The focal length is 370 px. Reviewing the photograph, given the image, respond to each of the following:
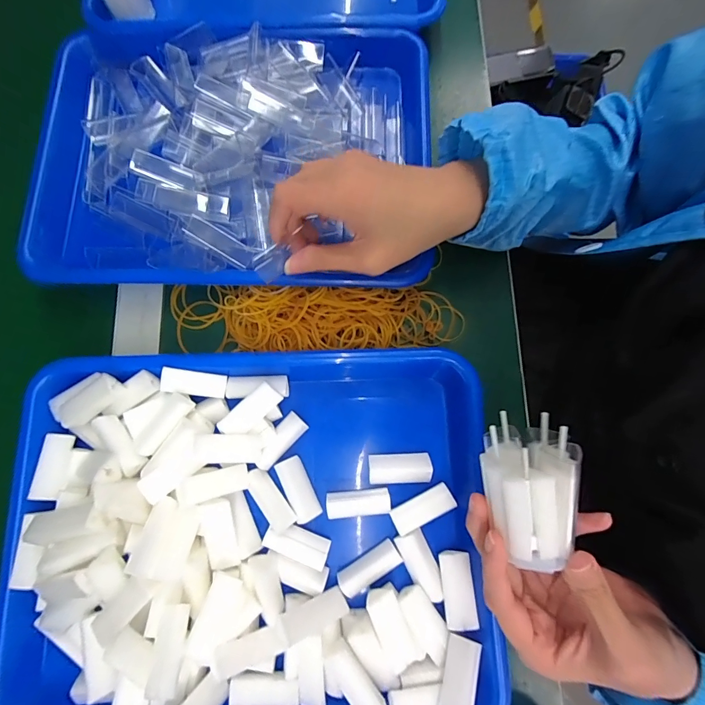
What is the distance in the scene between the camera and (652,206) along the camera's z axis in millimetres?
294

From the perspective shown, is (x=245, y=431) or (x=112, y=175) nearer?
(x=245, y=431)

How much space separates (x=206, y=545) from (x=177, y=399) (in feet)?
0.340

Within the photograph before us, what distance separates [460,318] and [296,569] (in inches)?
9.00

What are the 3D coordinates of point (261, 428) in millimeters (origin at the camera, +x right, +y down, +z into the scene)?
(-67, 55, 263)

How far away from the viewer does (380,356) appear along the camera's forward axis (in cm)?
27.6

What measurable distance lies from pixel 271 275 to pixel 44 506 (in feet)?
0.763

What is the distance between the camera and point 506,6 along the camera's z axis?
1.336m

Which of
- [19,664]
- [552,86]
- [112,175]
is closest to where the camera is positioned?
[19,664]

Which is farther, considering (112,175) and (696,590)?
(112,175)

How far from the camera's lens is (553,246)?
36.4cm

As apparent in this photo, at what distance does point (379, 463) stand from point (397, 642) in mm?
111

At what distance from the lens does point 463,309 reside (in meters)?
0.323

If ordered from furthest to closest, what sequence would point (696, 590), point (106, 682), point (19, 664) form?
point (19, 664), point (106, 682), point (696, 590)

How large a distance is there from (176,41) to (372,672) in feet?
1.714

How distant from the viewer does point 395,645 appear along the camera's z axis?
23.4 cm

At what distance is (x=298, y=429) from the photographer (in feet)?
0.919

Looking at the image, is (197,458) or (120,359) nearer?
(197,458)

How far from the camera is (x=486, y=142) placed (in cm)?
23.6

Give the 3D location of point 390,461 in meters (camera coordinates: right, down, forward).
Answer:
(0.027, 0.081, 0.271)

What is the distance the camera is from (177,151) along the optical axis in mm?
302

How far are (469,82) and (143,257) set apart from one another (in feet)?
2.389

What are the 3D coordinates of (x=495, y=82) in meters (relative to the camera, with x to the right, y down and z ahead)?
(0.231, -0.437, 0.619)
